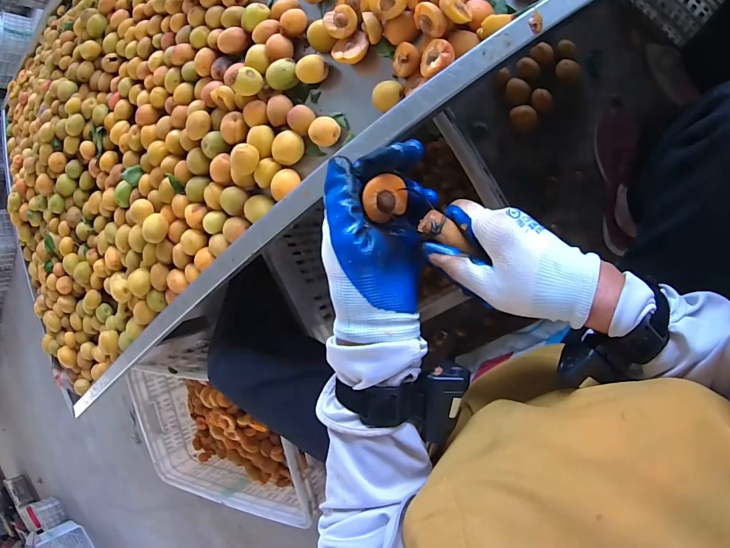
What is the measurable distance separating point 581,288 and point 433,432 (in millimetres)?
172

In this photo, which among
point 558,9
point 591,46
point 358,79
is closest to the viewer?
point 558,9

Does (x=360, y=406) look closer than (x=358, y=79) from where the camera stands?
Yes

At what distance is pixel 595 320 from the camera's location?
26.8 cm

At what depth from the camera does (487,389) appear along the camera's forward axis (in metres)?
0.386

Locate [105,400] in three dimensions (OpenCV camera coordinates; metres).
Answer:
(-1.128, 0.567, 1.471)

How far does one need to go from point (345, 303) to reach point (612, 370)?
0.221 metres

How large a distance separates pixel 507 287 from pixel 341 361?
14.1 centimetres

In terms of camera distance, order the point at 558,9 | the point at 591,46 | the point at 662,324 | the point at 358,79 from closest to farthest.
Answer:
the point at 662,324 < the point at 558,9 < the point at 358,79 < the point at 591,46

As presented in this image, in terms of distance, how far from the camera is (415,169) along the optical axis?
0.783 m

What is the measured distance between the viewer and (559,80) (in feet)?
2.123

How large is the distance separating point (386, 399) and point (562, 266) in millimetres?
168

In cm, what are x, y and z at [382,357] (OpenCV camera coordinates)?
(1.3, 6.3, 30.8)

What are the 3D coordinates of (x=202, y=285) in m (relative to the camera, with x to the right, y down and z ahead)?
(-0.208, 0.017, 0.499)

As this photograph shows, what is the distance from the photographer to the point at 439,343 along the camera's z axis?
87.2 cm

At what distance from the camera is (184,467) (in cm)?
101.2

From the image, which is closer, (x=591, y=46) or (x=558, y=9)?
(x=558, y=9)

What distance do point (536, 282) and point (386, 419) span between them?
0.159 meters

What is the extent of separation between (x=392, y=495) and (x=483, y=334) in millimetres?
534

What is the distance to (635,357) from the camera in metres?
0.266

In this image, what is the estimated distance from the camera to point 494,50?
1.035ft

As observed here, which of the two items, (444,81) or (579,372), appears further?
(444,81)

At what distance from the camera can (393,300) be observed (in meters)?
0.318
